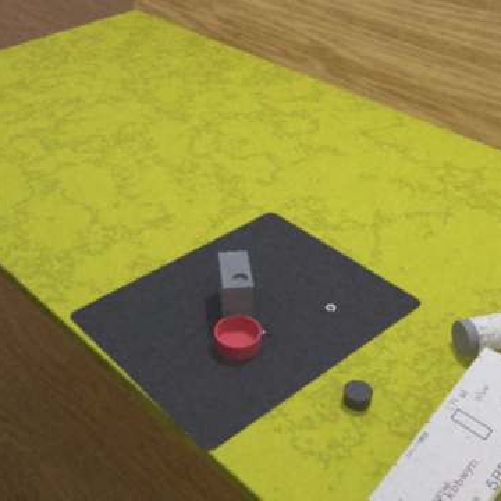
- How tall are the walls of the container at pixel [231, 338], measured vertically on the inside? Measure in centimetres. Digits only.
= 2.3
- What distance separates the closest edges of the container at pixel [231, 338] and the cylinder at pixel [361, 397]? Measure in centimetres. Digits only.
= 13.5
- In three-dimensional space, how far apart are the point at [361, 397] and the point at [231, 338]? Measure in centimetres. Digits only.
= 20.8
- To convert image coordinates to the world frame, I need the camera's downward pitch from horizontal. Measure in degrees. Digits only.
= 37
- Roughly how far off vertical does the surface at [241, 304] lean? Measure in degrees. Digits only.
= 0
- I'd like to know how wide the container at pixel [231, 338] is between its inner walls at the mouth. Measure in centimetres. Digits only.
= 6.1
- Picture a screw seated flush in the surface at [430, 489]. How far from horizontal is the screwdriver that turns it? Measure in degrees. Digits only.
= 67
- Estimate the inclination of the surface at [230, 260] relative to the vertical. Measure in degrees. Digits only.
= 90
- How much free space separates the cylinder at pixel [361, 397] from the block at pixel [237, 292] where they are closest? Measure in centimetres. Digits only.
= 17.9
